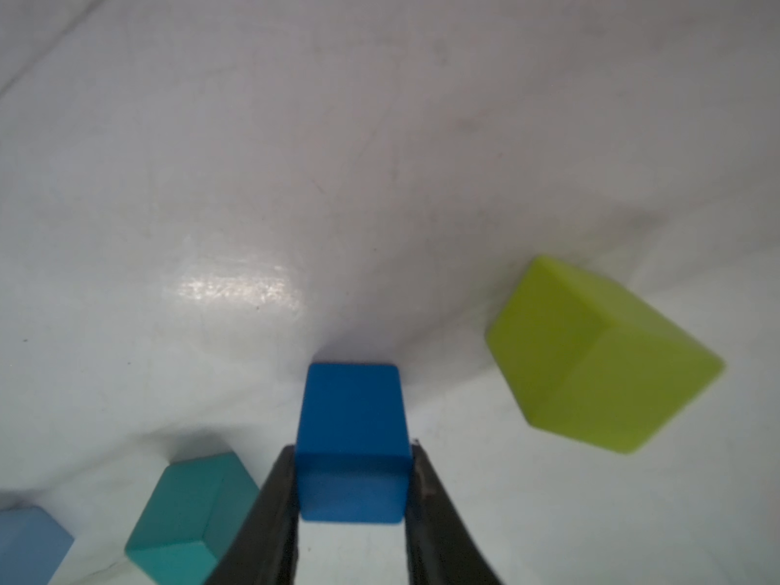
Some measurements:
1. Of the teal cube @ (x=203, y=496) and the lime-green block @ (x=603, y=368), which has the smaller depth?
lime-green block
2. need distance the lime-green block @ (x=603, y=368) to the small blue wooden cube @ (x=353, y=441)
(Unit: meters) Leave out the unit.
0.059
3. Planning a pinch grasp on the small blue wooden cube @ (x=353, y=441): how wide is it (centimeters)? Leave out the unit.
2.9
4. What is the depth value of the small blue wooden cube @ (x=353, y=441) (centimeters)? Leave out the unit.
8.4
